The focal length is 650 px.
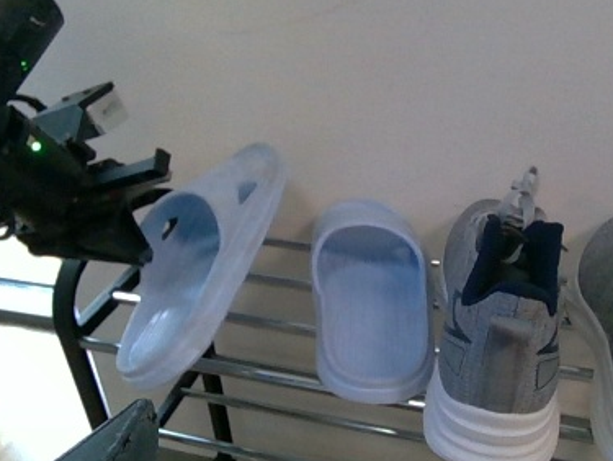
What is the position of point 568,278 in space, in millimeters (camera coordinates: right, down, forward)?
(205, 37, 491)

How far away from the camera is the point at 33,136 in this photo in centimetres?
42.9

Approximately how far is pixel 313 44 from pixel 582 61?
0.215 m

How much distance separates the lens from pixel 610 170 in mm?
517

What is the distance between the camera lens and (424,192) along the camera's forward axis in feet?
1.879

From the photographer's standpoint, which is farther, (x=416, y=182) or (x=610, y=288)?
(x=416, y=182)

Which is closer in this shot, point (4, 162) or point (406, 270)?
point (4, 162)

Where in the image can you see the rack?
(90, 384)

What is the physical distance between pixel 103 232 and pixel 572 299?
33.5cm

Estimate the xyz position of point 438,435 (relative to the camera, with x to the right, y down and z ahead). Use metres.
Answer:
(0.082, 0.127, 0.391)

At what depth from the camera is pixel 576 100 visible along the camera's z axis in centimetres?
50.2

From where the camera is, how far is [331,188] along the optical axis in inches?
23.62

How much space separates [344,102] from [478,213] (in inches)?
6.90

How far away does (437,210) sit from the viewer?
1.891 ft

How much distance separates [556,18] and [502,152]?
0.367ft

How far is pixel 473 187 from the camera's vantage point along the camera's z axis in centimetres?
55.7

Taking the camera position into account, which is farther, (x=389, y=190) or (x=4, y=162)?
(x=389, y=190)

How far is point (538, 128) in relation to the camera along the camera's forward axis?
52.0 centimetres
